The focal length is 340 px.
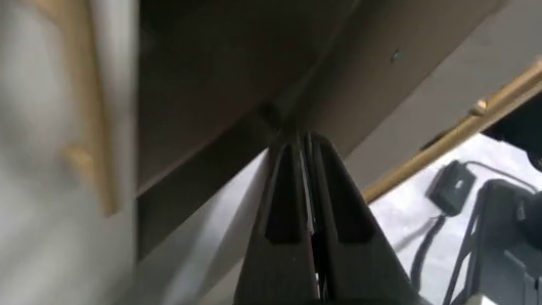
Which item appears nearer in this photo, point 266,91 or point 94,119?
point 94,119

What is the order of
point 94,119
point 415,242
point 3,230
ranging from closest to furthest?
1. point 94,119
2. point 3,230
3. point 415,242

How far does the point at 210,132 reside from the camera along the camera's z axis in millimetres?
398

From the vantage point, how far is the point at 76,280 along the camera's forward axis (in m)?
0.330

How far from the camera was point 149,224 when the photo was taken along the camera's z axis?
59.0 centimetres

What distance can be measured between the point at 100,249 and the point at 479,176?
120.0 cm

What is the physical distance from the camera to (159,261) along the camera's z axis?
690mm

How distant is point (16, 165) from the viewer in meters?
0.150

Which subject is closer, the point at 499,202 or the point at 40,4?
the point at 40,4

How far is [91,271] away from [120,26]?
0.306m

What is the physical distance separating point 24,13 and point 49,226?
0.154 meters

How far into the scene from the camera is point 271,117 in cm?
68.2

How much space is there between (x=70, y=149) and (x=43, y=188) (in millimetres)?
31

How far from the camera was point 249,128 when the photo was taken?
75.4 centimetres

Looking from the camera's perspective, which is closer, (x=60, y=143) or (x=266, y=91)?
(x=60, y=143)

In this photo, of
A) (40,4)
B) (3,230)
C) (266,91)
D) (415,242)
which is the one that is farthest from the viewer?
(415,242)

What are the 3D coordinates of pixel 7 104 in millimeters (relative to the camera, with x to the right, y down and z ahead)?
(-95, -17, 123)

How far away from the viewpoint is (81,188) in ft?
0.693

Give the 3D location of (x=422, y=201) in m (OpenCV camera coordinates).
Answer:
(0.468, 0.149, 1.010)

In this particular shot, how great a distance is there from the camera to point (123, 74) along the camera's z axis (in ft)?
0.506

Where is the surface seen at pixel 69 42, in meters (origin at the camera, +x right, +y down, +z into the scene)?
(-0.061, -0.033, 0.102)

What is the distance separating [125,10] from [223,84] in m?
0.316

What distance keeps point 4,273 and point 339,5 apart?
0.467m
